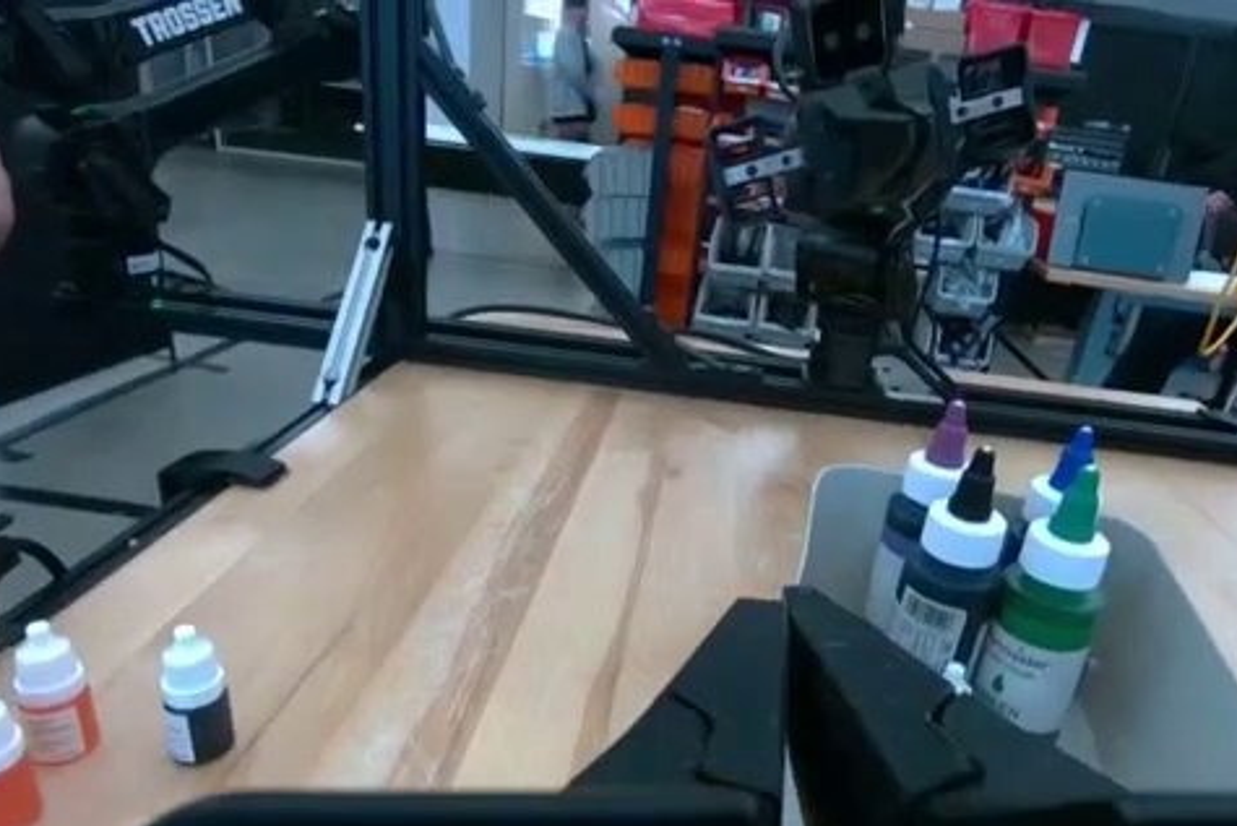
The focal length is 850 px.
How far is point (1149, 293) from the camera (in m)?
2.203
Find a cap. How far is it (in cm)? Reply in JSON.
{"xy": [50, 673], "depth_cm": 26.3}
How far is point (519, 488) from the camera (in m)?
0.496
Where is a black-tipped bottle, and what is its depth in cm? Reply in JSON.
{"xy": [951, 571], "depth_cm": 29.5}
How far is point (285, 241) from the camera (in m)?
3.529
